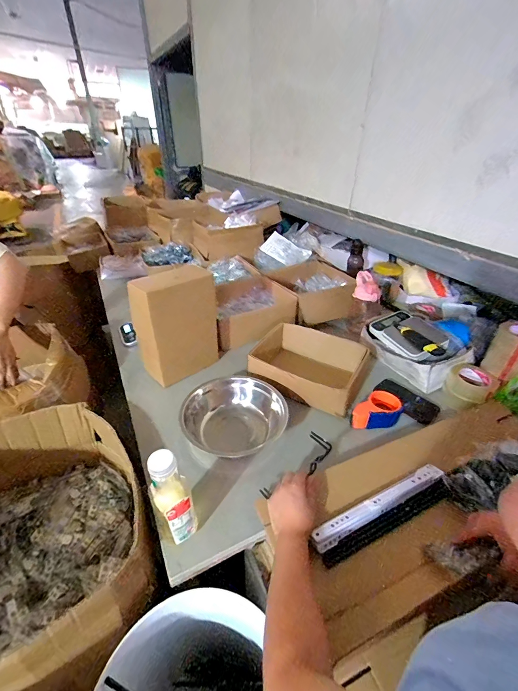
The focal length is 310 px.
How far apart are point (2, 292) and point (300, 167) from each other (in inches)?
50.31

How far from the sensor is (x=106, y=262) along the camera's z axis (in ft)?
5.15

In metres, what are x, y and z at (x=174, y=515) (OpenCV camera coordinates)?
(-0.135, 0.272, 0.502)

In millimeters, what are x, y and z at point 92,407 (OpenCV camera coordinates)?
(-414, 154, 782)

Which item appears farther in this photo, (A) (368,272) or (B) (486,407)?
(A) (368,272)

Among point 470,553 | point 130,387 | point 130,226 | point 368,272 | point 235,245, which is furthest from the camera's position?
point 130,226

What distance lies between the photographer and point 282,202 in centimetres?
178.6

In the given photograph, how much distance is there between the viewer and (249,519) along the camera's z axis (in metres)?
0.62

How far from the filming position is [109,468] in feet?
2.87

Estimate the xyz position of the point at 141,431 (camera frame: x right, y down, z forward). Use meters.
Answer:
(-0.296, 0.217, 0.794)

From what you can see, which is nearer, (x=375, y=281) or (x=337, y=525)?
(x=337, y=525)

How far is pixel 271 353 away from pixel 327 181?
0.85 metres

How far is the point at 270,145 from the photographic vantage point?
163.8 cm

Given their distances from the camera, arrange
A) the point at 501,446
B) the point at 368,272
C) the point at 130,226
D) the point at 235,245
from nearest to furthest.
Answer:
the point at 501,446
the point at 368,272
the point at 235,245
the point at 130,226

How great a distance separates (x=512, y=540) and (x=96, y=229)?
2.35 metres

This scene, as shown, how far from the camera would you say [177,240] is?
1.72 metres

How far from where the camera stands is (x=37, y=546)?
0.72 metres

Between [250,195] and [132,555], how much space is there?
83.04 inches

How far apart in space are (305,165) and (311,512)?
1.40 meters

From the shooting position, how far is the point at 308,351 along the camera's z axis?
1027mm

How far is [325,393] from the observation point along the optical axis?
2.601 ft

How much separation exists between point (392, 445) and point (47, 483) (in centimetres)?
89.2

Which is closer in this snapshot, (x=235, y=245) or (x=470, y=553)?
(x=470, y=553)
